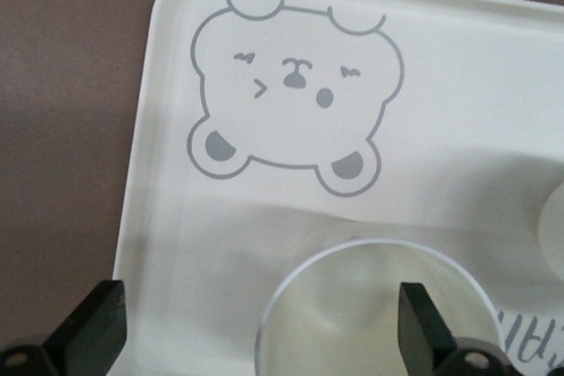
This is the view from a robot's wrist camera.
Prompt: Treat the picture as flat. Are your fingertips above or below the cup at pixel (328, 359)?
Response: The fingertips appear above the cup at pixel (328, 359) in the picture.

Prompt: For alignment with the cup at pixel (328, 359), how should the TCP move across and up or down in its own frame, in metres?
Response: To center the cup at pixel (328, 359) on the tool axis, the gripper moves 0.026 metres to the right and 0.039 metres down.

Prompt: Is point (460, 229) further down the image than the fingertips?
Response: No.

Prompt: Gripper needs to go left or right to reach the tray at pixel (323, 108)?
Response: For the tray at pixel (323, 108), it's right.

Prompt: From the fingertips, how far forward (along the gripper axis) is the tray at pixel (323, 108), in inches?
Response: 2.6 inches.

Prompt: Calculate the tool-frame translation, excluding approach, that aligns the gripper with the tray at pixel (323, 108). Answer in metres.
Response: The alignment correction needed for the tray at pixel (323, 108) in gripper coordinates is 0.026 metres to the right and 0.068 metres up.

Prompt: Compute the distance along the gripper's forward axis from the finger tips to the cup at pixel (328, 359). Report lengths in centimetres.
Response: 3.2 centimetres.

